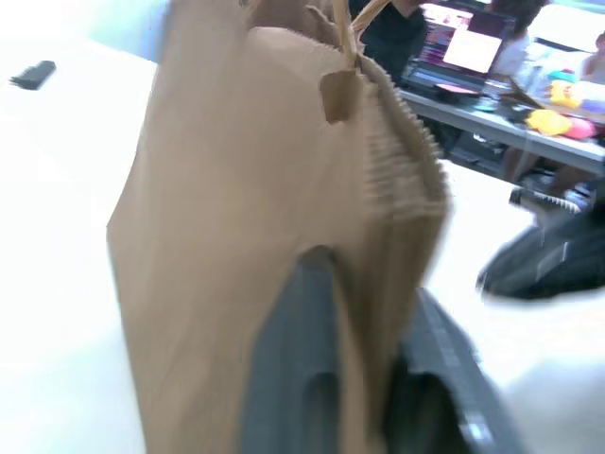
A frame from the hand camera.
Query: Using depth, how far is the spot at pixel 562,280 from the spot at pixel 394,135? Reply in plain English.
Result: My estimate is 109 millimeters.
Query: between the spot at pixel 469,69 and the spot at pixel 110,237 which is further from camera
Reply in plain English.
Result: The spot at pixel 469,69 is the farther one.
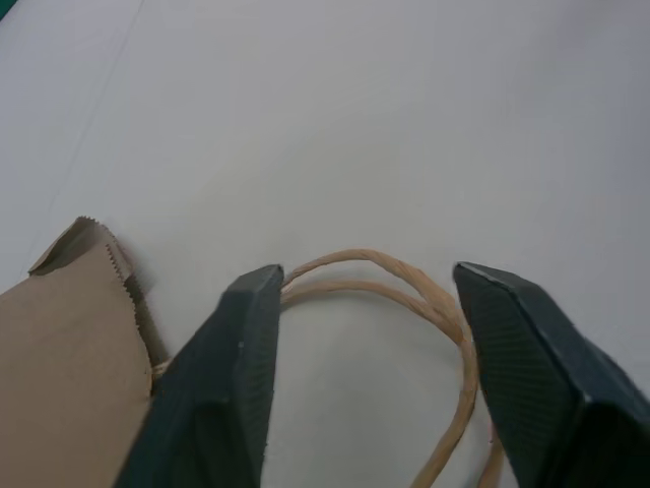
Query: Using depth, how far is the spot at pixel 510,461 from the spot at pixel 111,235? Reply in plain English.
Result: My estimate is 184 millimeters.
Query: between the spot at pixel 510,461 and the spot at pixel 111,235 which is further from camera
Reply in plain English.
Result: The spot at pixel 111,235 is the farther one.
